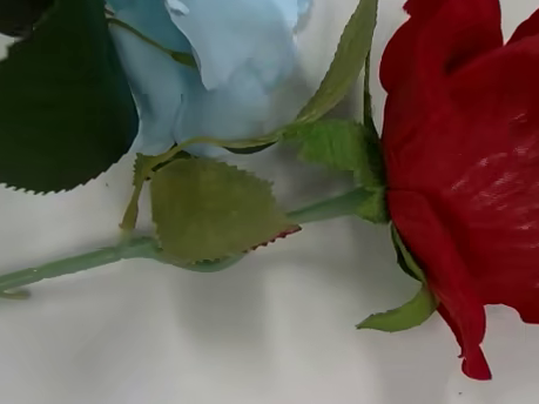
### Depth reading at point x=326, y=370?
133 mm

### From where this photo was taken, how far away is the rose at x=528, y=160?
85 mm

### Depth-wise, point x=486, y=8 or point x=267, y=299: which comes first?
Point x=486, y=8

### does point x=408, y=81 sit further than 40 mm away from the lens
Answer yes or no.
Yes

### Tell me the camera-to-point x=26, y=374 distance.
158 mm

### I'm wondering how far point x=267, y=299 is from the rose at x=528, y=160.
86 mm

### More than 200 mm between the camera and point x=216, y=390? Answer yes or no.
No

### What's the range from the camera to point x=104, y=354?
153 mm

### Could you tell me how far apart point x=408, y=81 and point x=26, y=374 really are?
153 mm

